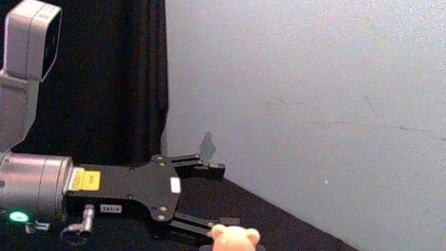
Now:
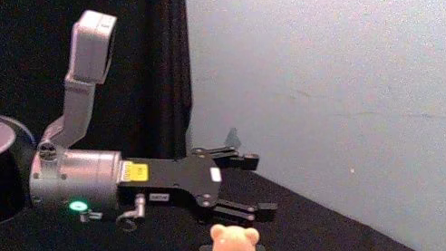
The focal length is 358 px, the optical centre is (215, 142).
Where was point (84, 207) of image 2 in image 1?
[26, 218]
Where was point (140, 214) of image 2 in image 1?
[87, 227]
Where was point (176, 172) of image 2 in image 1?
[132, 181]
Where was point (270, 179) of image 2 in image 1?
[244, 188]
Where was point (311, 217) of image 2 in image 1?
[283, 229]
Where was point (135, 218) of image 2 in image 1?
[81, 232]
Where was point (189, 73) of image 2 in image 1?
[166, 75]
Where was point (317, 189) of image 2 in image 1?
[291, 200]
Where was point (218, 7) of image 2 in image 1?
[197, 8]
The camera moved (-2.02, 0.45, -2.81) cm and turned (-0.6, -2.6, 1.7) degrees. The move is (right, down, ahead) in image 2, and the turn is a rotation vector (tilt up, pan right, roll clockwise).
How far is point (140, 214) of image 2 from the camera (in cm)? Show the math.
Match in image 1: (87, 227)
Lens distortion: small
Without the rotation = (87, 227) rotated by (0.6, 2.6, -1.7) degrees = (108, 225)
Disparity in x = 108 − 140 = -32 px
Pixels from centre = 108 − 215 = -107 px
Depth = (focal length × move right − pixels from centre × move ahead) ÷ disparity = (358 × (-2.02) − (-107) × (-2.81)) ÷ (-32) = (-723.16 − 300.67) ÷ (-32) = -1023.83 ÷ (-32) = 32.0 cm
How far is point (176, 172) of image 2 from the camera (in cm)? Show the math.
Match in image 1: (132, 181)
Lens distortion: small
Without the rotation = (132, 181) rotated by (0.6, 2.6, -1.7) degrees = (150, 179)
Disparity in x = 150 − 176 = -26 px
Pixels from centre = 150 − 215 = -65 px
Depth = (focal length × move right − pixels from centre × move ahead) ÷ disparity = (358 × (-2.02) − (-65) × (-2.81)) ÷ (-26) = (-723.16 − 182.65) ÷ (-26) = -905.81 ÷ (-26) = 34.8 cm
